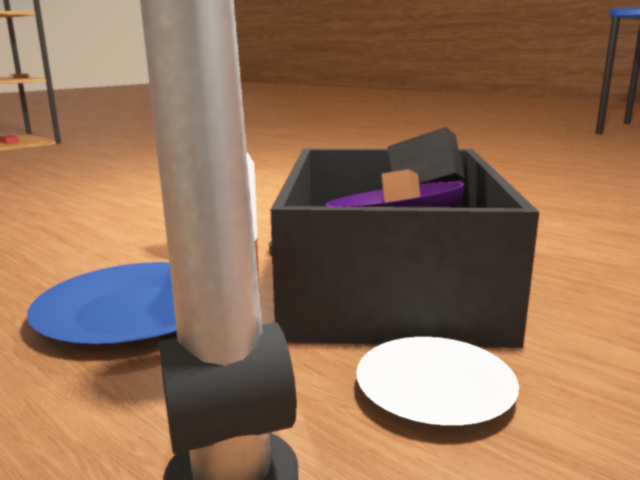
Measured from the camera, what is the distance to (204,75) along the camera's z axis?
0.367 m

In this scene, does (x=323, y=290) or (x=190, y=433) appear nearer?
(x=190, y=433)

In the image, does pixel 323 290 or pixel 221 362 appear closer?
pixel 221 362

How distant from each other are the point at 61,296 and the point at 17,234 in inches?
15.77

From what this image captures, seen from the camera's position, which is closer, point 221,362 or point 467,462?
point 221,362

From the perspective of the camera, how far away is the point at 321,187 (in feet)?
3.407

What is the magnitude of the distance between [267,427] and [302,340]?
29.7 cm

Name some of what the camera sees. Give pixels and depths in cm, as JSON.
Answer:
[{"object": "block", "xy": [400, 185], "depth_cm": 84.7}]

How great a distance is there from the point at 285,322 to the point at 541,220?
2.316 ft

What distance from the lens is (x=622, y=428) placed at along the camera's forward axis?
1.788 feet

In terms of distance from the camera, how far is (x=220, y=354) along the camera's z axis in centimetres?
39.3

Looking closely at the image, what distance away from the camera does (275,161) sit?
5.898 ft

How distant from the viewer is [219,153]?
1.237ft

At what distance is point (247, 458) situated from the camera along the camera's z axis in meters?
0.419

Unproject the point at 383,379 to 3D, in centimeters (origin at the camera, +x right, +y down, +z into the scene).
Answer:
(6.8, 14.9, 61.4)

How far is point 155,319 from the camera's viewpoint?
76.1cm

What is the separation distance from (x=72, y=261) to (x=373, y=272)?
1.887 feet

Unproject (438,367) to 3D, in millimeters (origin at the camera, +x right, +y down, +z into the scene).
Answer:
(133, 143, 643)
